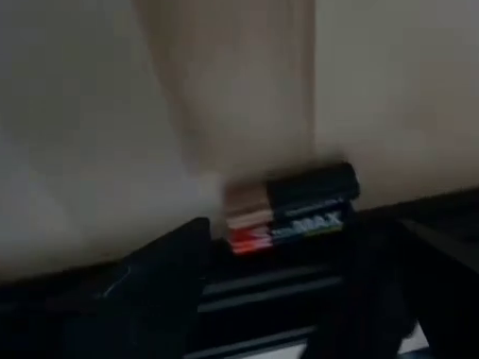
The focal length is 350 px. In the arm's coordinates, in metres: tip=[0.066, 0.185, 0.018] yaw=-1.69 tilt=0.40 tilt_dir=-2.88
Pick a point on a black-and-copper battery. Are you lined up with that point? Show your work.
Black-and-copper battery: pixel (292, 207)
Spot straight below the gripper: (289, 185)
Offset right in the image ≈ 0.000 m
Offset up in the image ≈ -0.007 m
Image right, in the arm's axes = (cos(yaw), sin(yaw)) = (cos(-1.69), sin(-1.69)) = (-0.119, -0.993)
Image up, in the arm's axes = (-sin(yaw), cos(yaw)) = (0.993, -0.119)
Move = offset right × image right + offset up × image up = 0.000 × (-0.119, -0.993) + (-0.007) × (0.993, -0.119) = (-0.007, 0.001) m
New position = tip + move = (0.066, 0.185) + (-0.007, 0.001) = (0.059, 0.186) m
Distance to move = √((-0.007)² + 0.001²) = 0.007 m
Lined up (within 0.02 m)? 0.007 < 0.02, so yes
